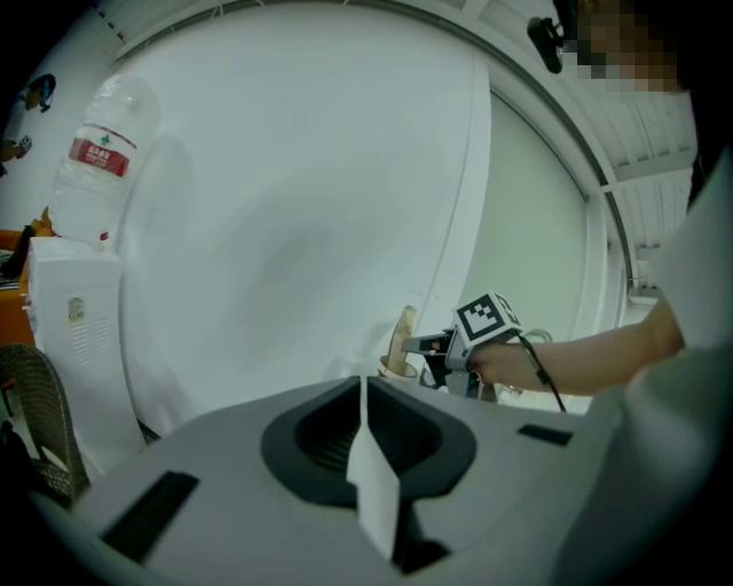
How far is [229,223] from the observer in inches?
13.11

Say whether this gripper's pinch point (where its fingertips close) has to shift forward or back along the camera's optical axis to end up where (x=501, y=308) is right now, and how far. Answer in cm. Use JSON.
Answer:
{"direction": "forward", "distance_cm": 8.6}

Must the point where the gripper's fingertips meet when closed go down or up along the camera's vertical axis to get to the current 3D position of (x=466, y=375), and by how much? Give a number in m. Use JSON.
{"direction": "down", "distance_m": 0.063}

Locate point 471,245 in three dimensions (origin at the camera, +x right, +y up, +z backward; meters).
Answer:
(0.295, 0.131, -0.431)

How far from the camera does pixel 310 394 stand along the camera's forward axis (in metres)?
0.080

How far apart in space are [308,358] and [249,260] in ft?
0.889

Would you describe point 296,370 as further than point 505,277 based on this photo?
No

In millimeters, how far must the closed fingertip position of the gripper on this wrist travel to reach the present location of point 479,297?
195

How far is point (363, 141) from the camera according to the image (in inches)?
14.25

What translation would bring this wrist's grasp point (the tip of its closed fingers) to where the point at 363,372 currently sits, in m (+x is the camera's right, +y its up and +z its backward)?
(-0.013, -0.127, -0.255)

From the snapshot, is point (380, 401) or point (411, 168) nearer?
point (380, 401)

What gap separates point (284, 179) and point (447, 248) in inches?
17.30

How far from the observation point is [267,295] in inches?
14.29

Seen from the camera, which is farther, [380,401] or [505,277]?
[505,277]

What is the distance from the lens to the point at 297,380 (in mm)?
389

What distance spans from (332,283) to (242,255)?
0.224 m

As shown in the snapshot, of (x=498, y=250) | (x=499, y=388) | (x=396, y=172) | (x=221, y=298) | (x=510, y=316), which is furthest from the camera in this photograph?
(x=498, y=250)

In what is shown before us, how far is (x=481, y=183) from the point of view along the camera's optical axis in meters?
0.423

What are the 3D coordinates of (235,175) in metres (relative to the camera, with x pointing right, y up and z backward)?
(-0.326, 0.292, -0.321)

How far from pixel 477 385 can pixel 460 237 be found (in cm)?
37.2

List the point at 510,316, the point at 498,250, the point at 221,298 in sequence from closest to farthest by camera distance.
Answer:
the point at 510,316 < the point at 221,298 < the point at 498,250

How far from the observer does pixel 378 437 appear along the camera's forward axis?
9.0cm

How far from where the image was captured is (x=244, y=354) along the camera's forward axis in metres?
0.364

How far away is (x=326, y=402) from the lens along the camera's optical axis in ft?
0.242

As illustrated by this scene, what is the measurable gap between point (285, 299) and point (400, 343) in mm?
268

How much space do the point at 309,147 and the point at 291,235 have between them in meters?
0.236

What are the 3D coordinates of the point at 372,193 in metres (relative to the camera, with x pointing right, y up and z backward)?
(0.017, 0.235, -0.379)
